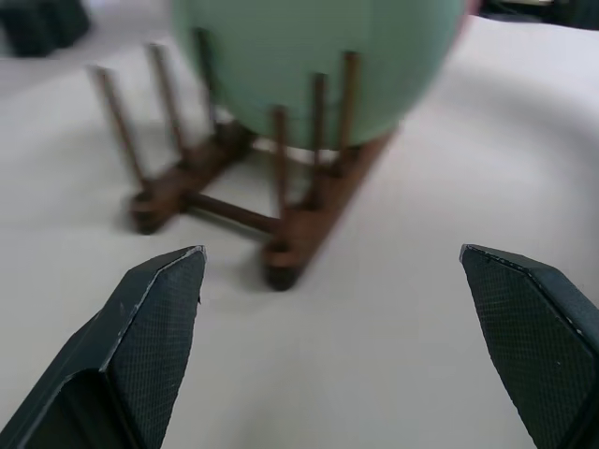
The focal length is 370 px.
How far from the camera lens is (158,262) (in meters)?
0.081

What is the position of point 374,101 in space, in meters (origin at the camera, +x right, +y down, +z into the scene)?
(0.045, -0.075, 0.218)

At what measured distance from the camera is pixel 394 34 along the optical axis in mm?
187

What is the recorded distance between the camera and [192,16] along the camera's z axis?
0.233 metres

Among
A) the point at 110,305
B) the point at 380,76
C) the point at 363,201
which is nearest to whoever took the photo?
the point at 110,305

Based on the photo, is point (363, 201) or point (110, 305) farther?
point (363, 201)

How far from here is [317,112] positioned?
20.4cm

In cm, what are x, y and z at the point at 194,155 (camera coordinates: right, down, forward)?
(-7.8, -5.3, 27.3)

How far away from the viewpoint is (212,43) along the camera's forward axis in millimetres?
238

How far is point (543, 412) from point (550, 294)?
0.074 feet

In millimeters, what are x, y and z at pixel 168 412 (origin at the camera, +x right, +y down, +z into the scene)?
(-26, 38, 74)

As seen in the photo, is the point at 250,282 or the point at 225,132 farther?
the point at 225,132

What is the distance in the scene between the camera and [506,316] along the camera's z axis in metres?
0.081

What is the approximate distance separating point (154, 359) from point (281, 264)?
0.129 meters

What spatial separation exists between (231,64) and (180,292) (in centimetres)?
20.1

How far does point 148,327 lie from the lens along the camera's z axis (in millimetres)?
67

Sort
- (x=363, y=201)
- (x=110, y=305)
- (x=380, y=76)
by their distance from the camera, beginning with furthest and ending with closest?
1. (x=363, y=201)
2. (x=380, y=76)
3. (x=110, y=305)

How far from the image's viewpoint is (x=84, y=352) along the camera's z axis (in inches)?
2.28

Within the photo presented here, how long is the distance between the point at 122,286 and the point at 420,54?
0.189 meters

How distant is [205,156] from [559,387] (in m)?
0.249

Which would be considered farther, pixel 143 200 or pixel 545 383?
pixel 143 200

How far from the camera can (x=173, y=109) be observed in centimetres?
23.5
